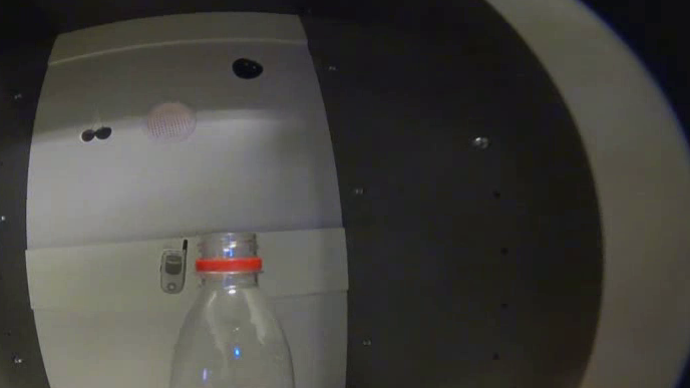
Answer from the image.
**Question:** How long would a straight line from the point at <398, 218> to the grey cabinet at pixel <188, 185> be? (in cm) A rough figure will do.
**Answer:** About 21 cm, straight-line.

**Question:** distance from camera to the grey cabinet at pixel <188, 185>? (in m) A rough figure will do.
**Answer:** I'd estimate 0.30 m.

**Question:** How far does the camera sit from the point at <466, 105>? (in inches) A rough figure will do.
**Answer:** Close to 7 in.

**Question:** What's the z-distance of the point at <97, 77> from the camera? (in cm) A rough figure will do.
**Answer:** The point at <97, 77> sits about 29 cm away.

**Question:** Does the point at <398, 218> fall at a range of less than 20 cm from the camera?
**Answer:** No.

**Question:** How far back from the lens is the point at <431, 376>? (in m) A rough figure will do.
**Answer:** Close to 0.19 m.

